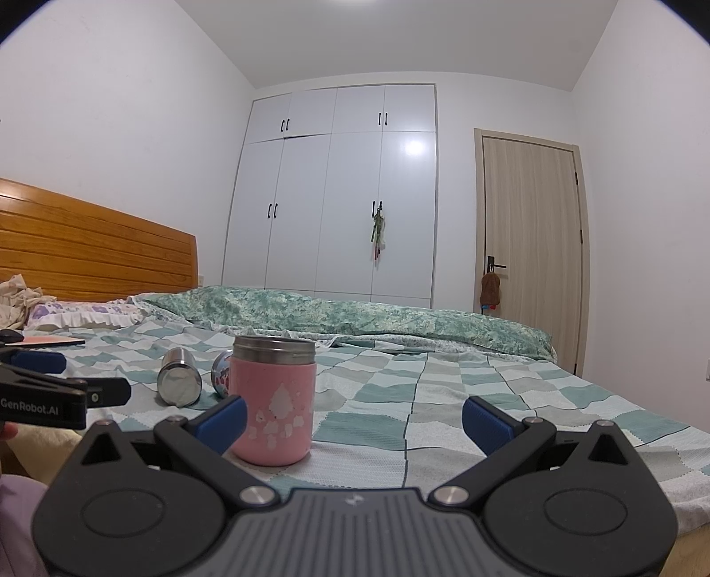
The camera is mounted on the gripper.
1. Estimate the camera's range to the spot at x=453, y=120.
About 89 inches
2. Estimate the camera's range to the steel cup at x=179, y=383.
About 15 inches
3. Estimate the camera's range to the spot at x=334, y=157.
About 96 inches
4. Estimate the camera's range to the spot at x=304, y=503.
About 2 inches
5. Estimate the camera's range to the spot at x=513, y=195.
About 85 inches
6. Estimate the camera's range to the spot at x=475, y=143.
About 87 inches
